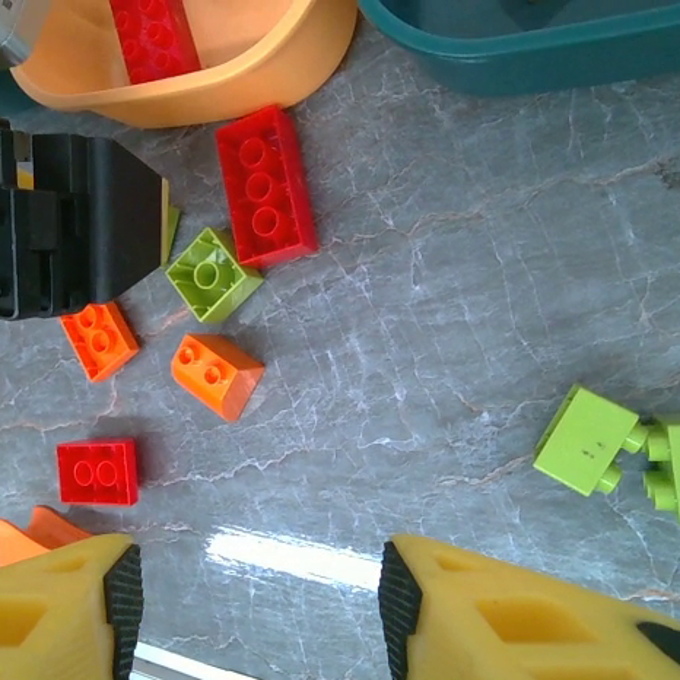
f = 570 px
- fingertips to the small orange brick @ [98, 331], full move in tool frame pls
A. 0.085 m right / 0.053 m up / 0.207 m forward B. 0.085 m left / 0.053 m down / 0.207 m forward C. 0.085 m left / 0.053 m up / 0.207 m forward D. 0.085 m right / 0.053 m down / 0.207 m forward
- B
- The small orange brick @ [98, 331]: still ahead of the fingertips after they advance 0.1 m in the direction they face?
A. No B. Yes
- B
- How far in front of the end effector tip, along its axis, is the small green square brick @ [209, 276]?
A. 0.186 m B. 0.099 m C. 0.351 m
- A
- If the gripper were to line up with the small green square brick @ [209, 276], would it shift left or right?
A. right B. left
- B
